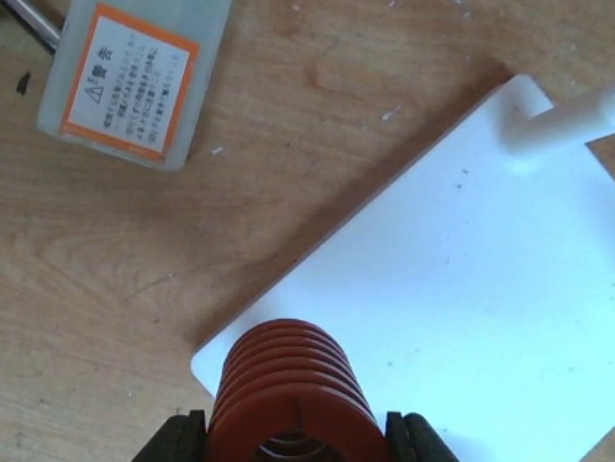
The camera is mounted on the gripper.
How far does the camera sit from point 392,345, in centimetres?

19.8 cm.

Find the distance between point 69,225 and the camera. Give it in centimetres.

20.0 cm.

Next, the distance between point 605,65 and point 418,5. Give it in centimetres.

7.9 cm.

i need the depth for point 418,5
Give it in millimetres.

221 mm.

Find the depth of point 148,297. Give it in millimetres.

202 mm.

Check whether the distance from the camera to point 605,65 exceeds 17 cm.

Yep.

